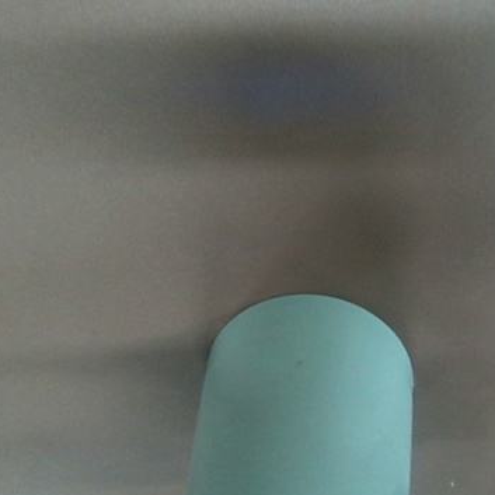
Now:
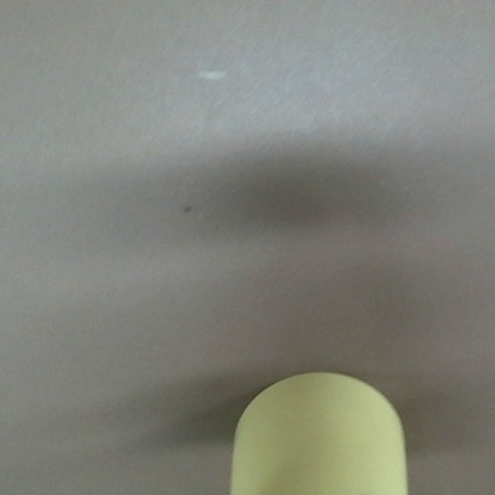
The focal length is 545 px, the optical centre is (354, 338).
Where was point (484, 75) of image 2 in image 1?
out of view
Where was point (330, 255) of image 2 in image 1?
out of view
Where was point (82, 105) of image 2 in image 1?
out of view
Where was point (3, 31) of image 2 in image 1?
out of view
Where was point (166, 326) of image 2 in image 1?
out of view
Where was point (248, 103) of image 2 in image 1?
out of view
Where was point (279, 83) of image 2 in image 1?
out of view
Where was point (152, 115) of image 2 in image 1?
out of view
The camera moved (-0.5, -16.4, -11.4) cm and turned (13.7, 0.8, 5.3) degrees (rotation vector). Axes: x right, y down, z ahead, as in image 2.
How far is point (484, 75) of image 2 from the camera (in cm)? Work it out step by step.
In image 1: out of view, so can't triangulate
Depth ≈ 20.1 cm
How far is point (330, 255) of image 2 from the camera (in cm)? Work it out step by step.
In image 1: out of view, so can't triangulate
Depth ≈ 21.9 cm
